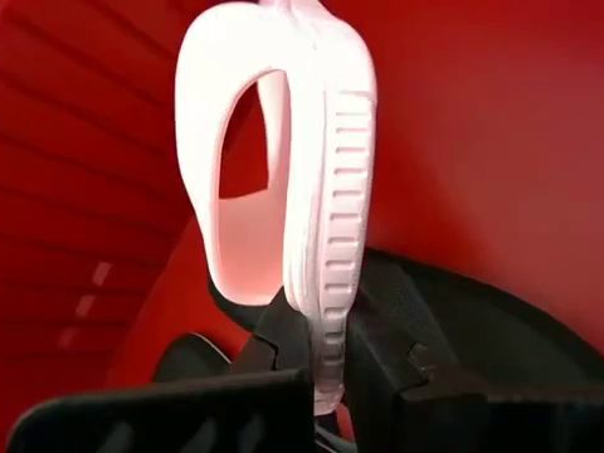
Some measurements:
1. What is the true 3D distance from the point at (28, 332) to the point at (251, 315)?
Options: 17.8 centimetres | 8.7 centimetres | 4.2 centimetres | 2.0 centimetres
17.8 centimetres
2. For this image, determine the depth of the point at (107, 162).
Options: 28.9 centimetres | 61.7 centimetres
28.9 centimetres
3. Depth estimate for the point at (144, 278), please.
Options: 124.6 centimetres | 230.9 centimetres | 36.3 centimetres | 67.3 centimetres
36.3 centimetres
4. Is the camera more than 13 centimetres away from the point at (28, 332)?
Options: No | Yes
Yes
